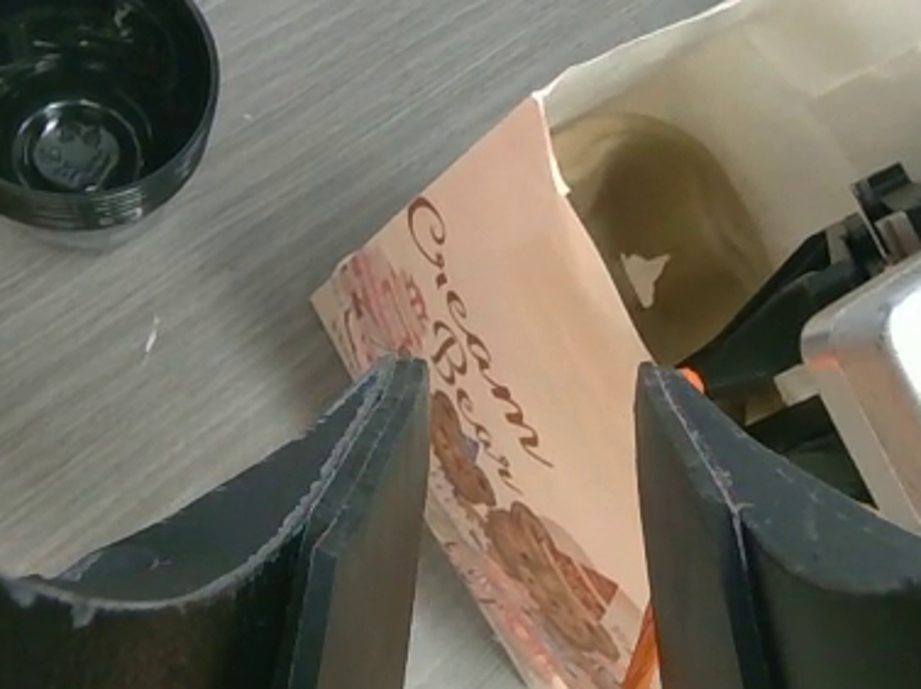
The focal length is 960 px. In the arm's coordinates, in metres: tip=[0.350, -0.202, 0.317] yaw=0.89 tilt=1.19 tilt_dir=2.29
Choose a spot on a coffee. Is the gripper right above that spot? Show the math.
Coffee: at (62, 86)
Spot straight below the gripper: (276, 477)
Error right in the image ≈ -0.097 m
Error up in the image ≈ 0.144 m
Image right, in the arm's axes = (cos(yaw), sin(yaw)) = (cos(0.89), sin(0.89)) = (0.629, 0.777)
Image up, in the arm's axes = (-sin(yaw), cos(yaw)) = (-0.777, 0.629)
Move = error right · image right + error up · image up = -0.097 · (0.629, 0.777) + 0.144 · (-0.777, 0.629) = (-0.173, 0.015) m
Target = tip + move = (0.350, -0.202) + (-0.173, 0.015) = (0.177, -0.187) m
Length of the move = √((-0.173)² + 0.015²) = 0.174 m
Lined up (within 0.02 m)? 0.174 ≥ 0.02, so no
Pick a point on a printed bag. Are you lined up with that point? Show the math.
Printed bag: at (499, 401)
Spot straight below the gripper: (276, 477)
Error right in the image ≈ 0.035 m
Error up in the image ≈ 0.012 m
Image right, in the arm's axes = (cos(yaw), sin(yaw)) = (cos(0.89), sin(0.89)) = (0.629, 0.777)
Image up, in the arm's axes = (-sin(yaw), cos(yaw)) = (-0.777, 0.629)
Move = error right · image right + error up · image up = 0.035 · (0.629, 0.777) + 0.012 · (-0.777, 0.629) = (0.013, 0.035) m
Target = tip + move = (0.350, -0.202) + (0.013, 0.035) = (0.363, -0.167) m
Length of the move = √(0.013² + 0.035²) = 0.037 m
Lined up (within 0.02 m)? 0.037 ≥ 0.02, so no
